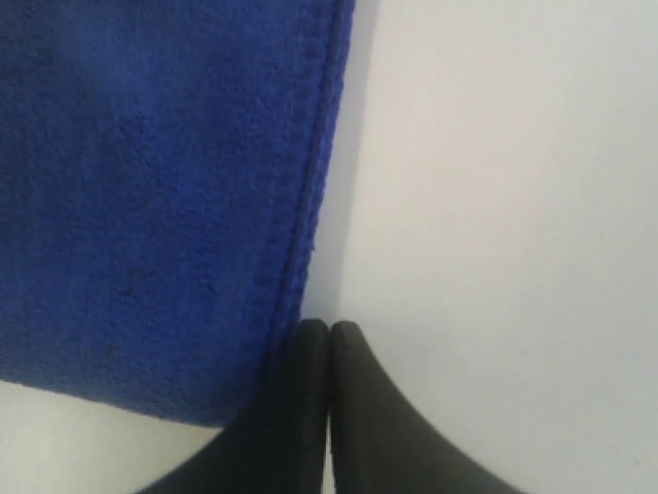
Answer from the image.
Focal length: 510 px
Input: What is the depth value of the towel located at (144, 186) (cm)? If something is missing from the image, reply 'n/a'.
Output: 12.4 cm
Input: How distant is the spot at (623, 231) from the spot at (145, 283) (cm)?
Output: 11.7 cm
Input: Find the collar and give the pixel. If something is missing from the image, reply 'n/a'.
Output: n/a
